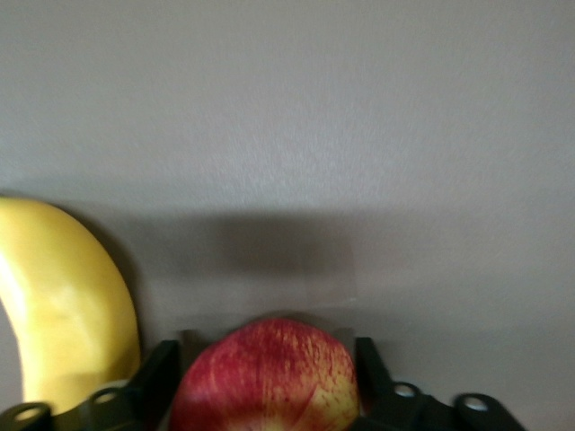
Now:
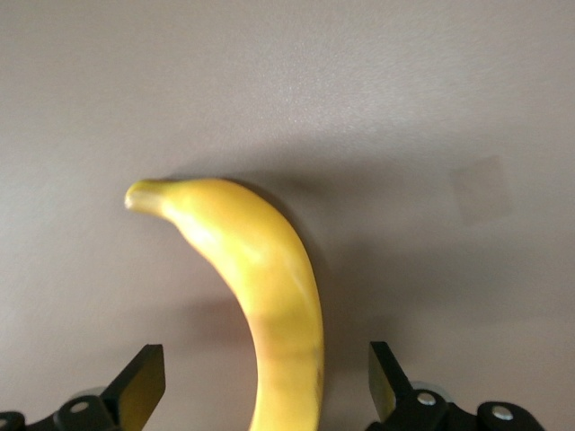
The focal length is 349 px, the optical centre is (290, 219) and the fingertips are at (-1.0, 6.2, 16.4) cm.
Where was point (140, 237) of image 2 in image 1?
out of view
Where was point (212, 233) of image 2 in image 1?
[6, 259]
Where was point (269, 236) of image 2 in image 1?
[72, 277]
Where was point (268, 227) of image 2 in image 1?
[75, 267]
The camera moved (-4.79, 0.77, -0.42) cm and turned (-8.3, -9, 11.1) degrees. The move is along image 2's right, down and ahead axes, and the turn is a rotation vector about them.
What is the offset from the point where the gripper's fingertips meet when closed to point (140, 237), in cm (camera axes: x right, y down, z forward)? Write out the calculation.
Same point in image 1: out of view, so can't triangulate
Estimated depth ≈ 18.5 cm
Right of the camera = (x - centre x) × depth / focal length = (140 - 290) × 18.5 / 349 = -8.0 cm
Down from the camera = (y - centre y) × depth / focal length = (237 - 219) × 18.5 / 349 = 1.0 cm
From the fingertips = (right, down, depth) - fingertips = (-8.0, 1.0, 18.5) - (-1.0, 6.2, 16.4) = (-7.0, -5.2, 2.1) cm
Between the fingers? no
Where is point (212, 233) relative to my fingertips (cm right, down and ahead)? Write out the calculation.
Same point in image 1: (6, 259)
Lens distortion: small
With the camera's turn undone = (6, 259) rotated by (8.3, 9, -11.1) degrees = (97, 250)
Shift in x = 97 - 212 = -115 px
Pixels from centre = 97 - 290 = -193 px
Depth = (focal length × move right - pixels from centre × move ahead) / shift = (349 × (-4.79) - (-193) × (-0.42)) / (-115) = (-1671.71 - 81.06) / (-115) = -1752.77 / (-115) = 15.2 cm
Right of the camera = (x - centre x) × depth / focal length = (212 - 290) × 15.2 / 349 = -3.4 cm
Down from the camera = (y - centre y) × depth / focal length = (233 - 219) × 15.2 / 349 = 0.6 cm
From the fingertips = (right, down, depth) - fingertips = (-3.4, 0.6, 15.2) - (-1.0, 6.2, 16.4) = (-2.4, -5.6, -1.2) cm
Between the fingers? no
